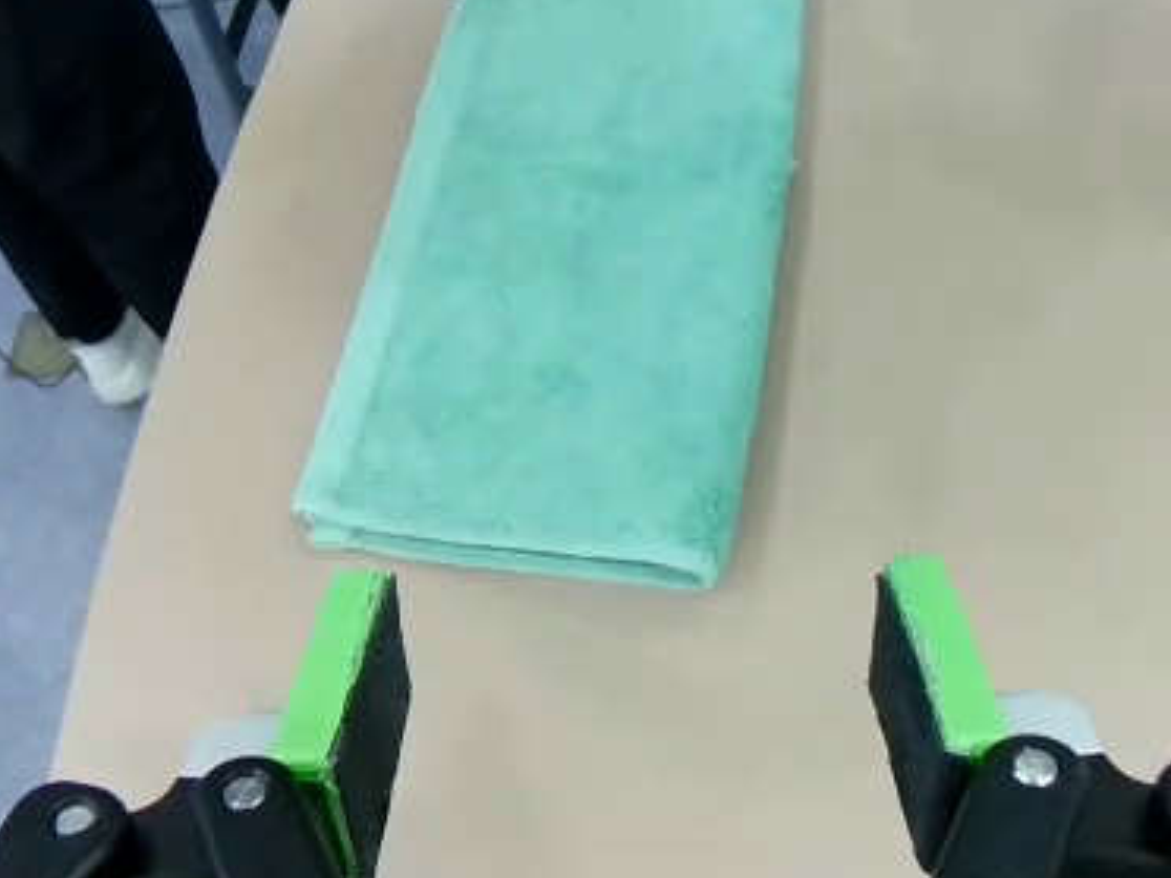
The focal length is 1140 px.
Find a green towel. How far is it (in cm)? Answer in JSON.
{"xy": [549, 382], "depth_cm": 43.8}
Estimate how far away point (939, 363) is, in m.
0.426
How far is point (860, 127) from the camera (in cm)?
48.3
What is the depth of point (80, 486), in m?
1.444
